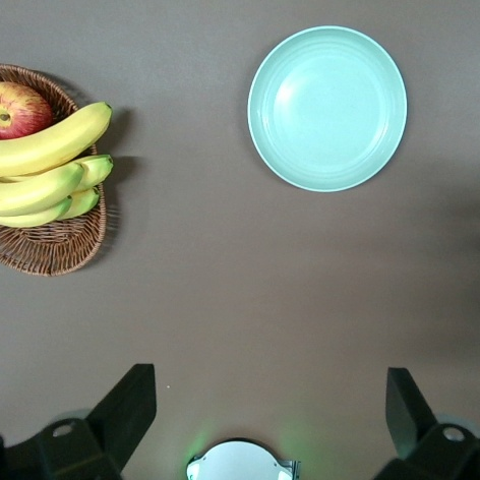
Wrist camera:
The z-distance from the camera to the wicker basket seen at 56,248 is 571 millimetres.
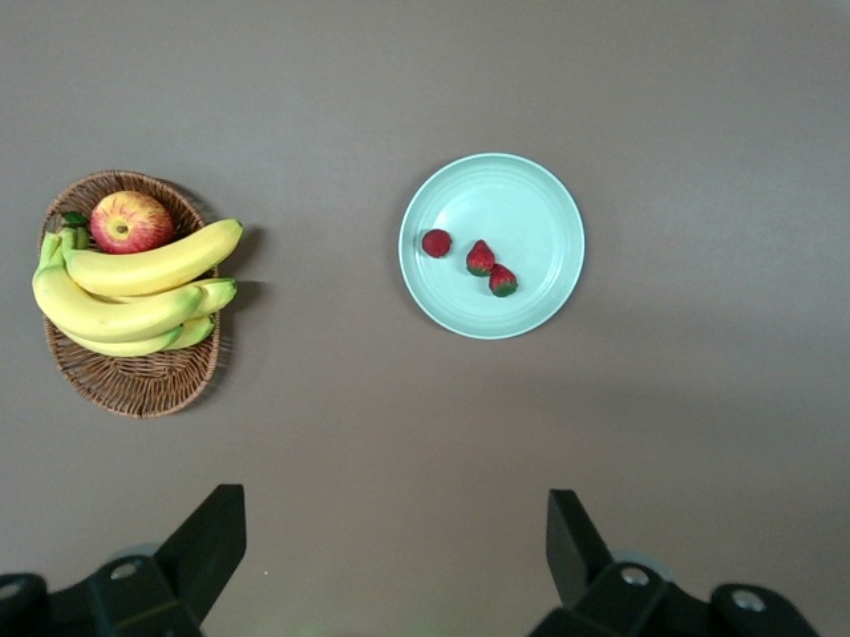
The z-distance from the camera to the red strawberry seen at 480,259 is 550 millimetres.
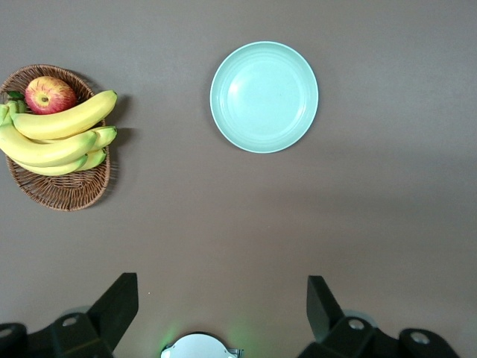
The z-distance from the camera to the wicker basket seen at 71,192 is 597 millimetres.
